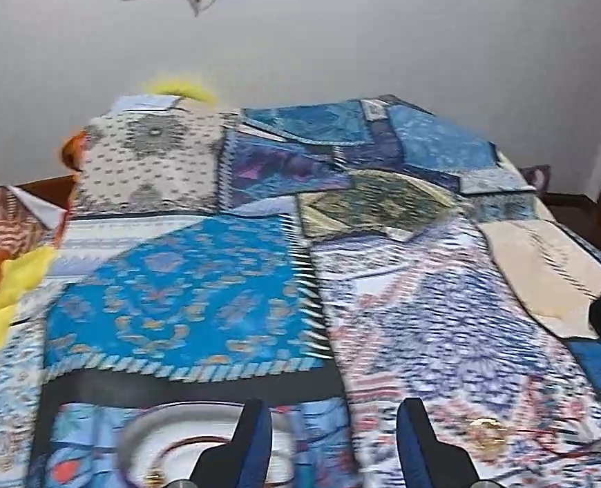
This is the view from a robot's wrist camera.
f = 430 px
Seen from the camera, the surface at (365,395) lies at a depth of 0.243 metres.
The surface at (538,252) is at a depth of 0.396 metres.
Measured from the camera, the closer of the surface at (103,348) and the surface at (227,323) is the surface at (103,348).
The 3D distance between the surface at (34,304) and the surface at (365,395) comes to 0.363 metres.
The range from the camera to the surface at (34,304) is 0.393 metres.
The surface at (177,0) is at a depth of 1.209 metres.
